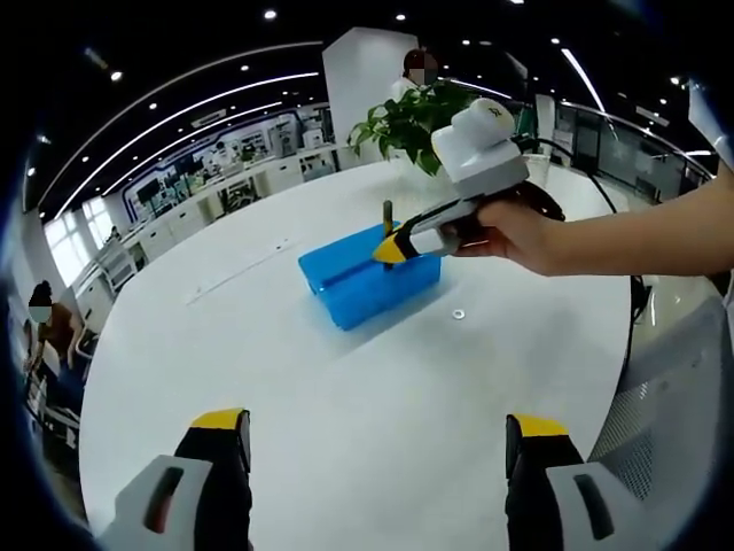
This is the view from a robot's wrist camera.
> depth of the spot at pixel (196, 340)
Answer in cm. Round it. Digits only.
30
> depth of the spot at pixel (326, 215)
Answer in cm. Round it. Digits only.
58
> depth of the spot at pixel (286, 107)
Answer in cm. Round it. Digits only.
347
